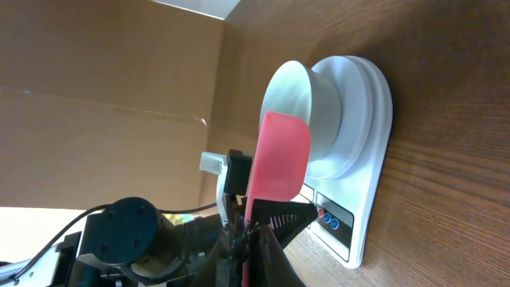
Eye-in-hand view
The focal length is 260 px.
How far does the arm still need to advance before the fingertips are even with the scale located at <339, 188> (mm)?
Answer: 164 millimeters
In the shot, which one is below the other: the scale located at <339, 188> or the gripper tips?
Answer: the gripper tips
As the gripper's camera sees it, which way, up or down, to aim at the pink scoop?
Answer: up
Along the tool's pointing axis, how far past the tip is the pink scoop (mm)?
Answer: 27 millimeters
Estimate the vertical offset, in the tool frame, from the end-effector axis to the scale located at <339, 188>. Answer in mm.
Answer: 90 millimeters down
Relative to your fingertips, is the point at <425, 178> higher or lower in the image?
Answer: higher
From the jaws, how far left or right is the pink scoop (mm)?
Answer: 12 millimeters right
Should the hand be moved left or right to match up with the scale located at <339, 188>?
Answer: right
